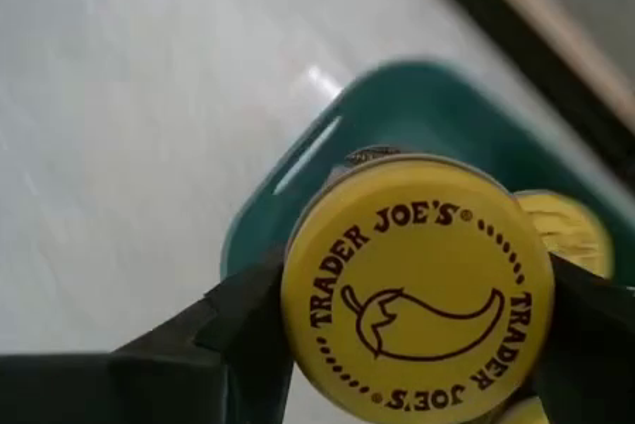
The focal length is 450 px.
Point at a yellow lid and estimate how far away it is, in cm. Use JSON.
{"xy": [416, 290], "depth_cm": 7.7}
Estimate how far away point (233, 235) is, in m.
0.20
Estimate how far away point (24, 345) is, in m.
0.27
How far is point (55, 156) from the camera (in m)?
0.28
